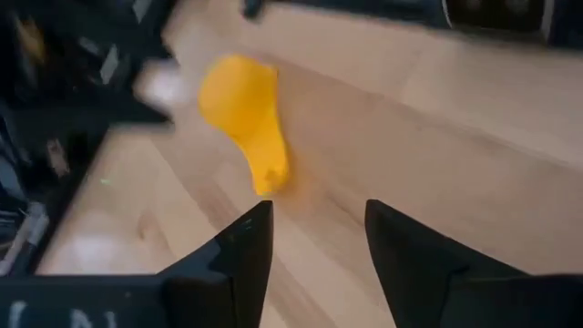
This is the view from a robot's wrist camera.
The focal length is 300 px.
wrist cam: the yellow measuring cup above or below the jaws' center line, how far
Report lengths in inches.
up: 1.0
In image terms, is the yellow measuring cup left of the end effector? Reply YES or NO.
YES
